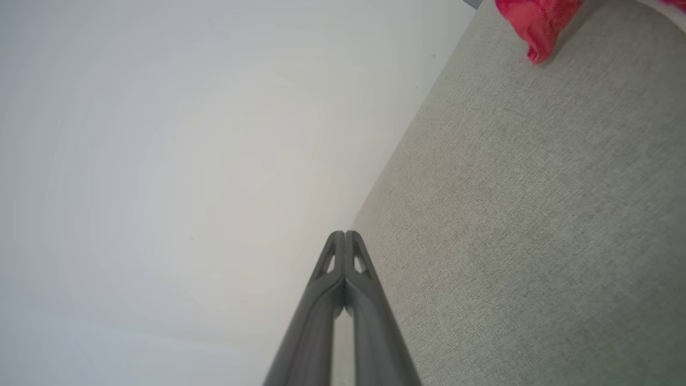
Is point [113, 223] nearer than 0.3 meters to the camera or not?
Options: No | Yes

No

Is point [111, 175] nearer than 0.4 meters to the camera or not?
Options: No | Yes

No

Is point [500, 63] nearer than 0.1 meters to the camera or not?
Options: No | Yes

No

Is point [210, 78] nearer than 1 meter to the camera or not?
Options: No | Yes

Yes

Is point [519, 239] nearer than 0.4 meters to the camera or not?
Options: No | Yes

Yes

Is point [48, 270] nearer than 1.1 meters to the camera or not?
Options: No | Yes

Yes

